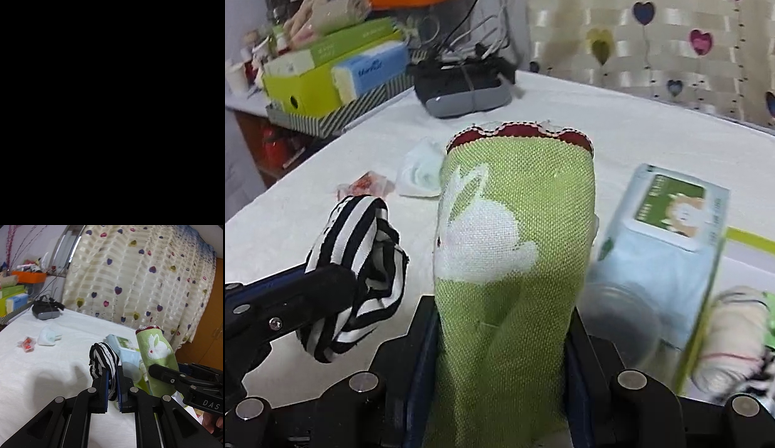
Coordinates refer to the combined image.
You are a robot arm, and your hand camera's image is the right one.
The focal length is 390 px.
Please report the distance between the lens and the white rabbit seen at (514,242).
[A] 50 mm [B] 103 mm [C] 24 mm
B
Which one is more distant from the lens: the spot at (523,336) or the pale blue wipes pack seen at (671,242)?
[A] the pale blue wipes pack seen at (671,242) [B] the spot at (523,336)
A
What's the z-distance of the spot at (619,421) from the camera?
[A] 46 mm [B] 72 mm
B
between the spot at (426,182) and the spot at (239,167) which is further from camera
[A] the spot at (426,182) [B] the spot at (239,167)
B
Which of the spot at (466,321) and the spot at (244,32) is the camera farther from?
[A] the spot at (244,32) [B] the spot at (466,321)
A
